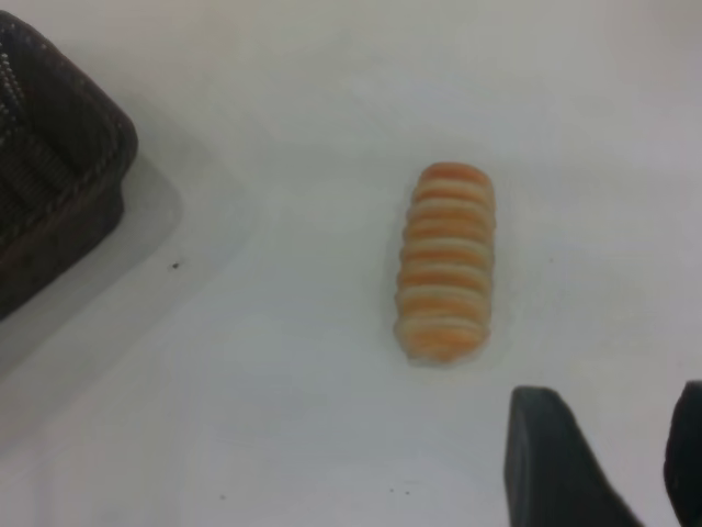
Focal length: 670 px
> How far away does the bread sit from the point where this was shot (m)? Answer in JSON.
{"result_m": 0.433}
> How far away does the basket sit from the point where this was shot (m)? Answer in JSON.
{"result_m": 0.498}
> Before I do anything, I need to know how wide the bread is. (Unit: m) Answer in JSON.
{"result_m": 0.061}
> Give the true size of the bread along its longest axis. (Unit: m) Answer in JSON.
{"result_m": 0.144}
